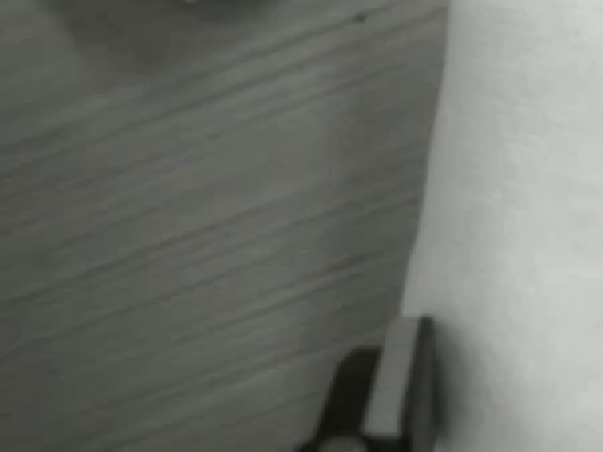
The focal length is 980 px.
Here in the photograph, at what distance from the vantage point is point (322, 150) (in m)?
0.193

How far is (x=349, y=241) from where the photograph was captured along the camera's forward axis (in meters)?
0.195

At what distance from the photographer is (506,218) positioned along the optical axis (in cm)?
15.3

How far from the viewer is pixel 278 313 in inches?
7.82

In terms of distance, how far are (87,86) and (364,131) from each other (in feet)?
0.169

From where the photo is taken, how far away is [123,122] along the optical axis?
0.643 feet

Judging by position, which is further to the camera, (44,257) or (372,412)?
(44,257)

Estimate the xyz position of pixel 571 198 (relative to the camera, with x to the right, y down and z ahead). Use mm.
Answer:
(42, -4, 151)

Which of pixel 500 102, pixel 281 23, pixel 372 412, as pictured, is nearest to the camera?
pixel 372 412

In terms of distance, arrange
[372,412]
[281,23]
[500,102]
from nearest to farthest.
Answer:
[372,412] → [500,102] → [281,23]

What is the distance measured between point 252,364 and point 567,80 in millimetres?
88

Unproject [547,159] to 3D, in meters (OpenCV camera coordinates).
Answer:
(0.038, -0.011, 0.151)

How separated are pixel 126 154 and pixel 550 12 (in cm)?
8.8

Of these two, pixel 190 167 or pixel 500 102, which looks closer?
pixel 500 102

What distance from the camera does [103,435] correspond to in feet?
0.675

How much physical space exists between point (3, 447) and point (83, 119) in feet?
0.218

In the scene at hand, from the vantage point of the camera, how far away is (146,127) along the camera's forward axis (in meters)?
0.196

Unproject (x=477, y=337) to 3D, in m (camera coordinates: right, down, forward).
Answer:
(0.028, 0.018, 0.156)

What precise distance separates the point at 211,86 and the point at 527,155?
68 mm

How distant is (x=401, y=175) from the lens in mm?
192

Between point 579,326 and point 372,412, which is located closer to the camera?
point 372,412

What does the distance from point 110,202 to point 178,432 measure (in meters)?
0.047

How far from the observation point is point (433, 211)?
6.35 inches
